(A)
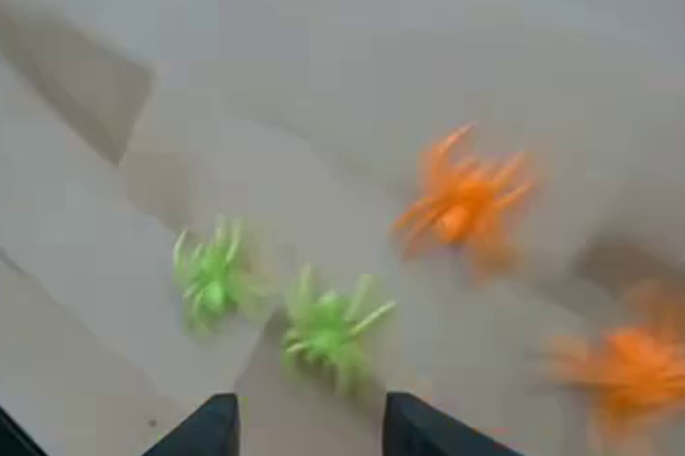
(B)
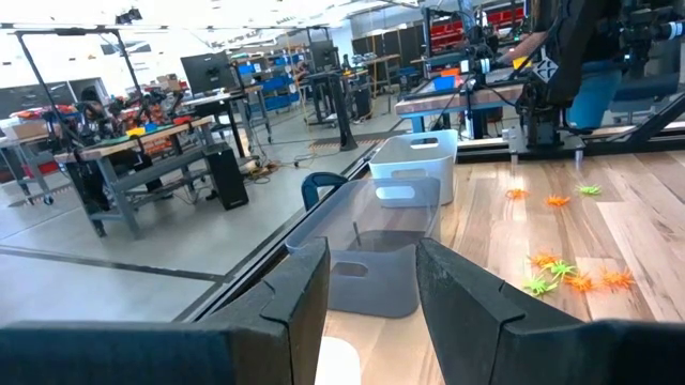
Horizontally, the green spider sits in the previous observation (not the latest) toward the left.
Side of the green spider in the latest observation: right.
